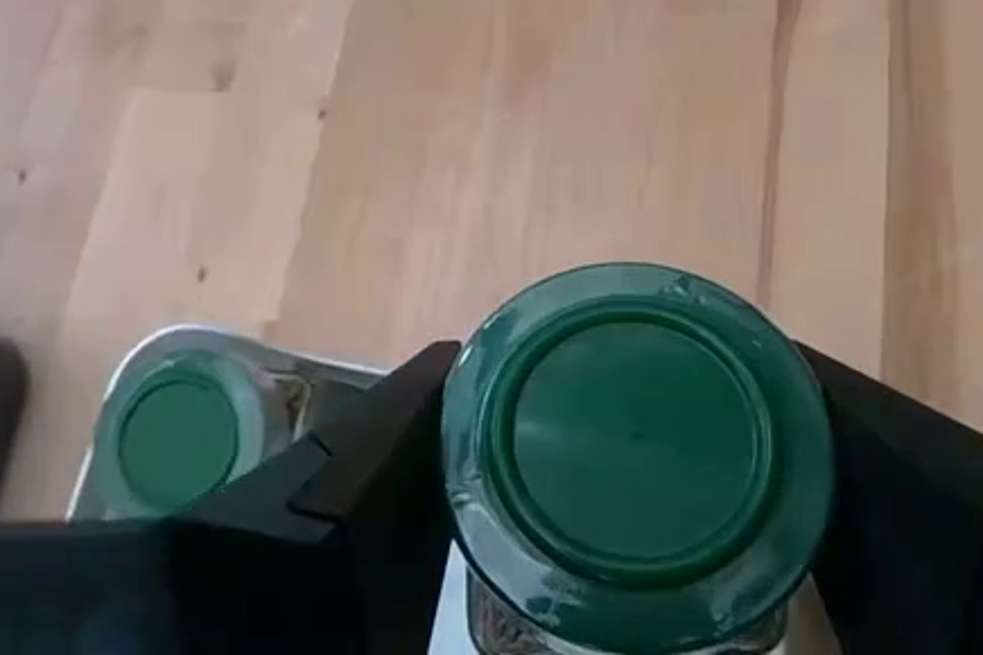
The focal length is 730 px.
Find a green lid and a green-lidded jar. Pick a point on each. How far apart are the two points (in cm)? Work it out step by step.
Green lid: at (493, 500), depth ≈ 7.8 cm
Green-lidded jar: at (627, 421), depth ≈ 8.1 cm
Offset in the image plane ≈ 1.6 cm
Depth offset = 8.1 − 7.8 = 0.3 cm
Total distance = √(offset in the image plane² + depth offset²) = √(1.6² + 0.3²) = 1.6 cm
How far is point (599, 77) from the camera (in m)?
0.312
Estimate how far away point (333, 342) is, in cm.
29.1
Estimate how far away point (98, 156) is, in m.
0.321
